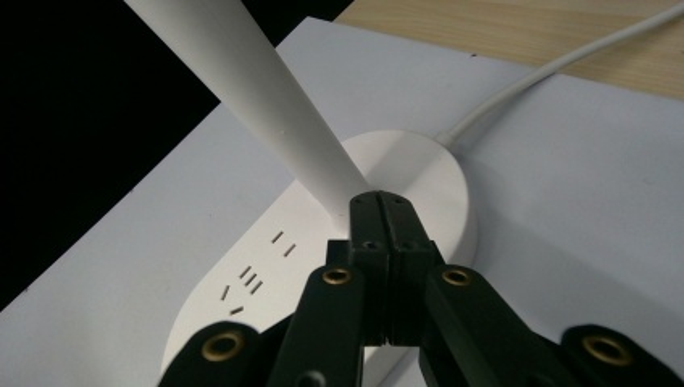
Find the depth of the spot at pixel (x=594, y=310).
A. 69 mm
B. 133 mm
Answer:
B
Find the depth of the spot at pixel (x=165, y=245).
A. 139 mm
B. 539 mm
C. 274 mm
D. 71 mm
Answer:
C
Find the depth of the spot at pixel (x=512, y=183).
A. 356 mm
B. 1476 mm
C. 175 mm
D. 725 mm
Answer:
C
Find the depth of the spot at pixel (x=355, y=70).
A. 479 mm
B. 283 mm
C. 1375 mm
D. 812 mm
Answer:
B
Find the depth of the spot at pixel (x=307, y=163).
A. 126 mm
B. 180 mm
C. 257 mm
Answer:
A
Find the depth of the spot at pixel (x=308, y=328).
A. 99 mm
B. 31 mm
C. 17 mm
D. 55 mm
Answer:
D
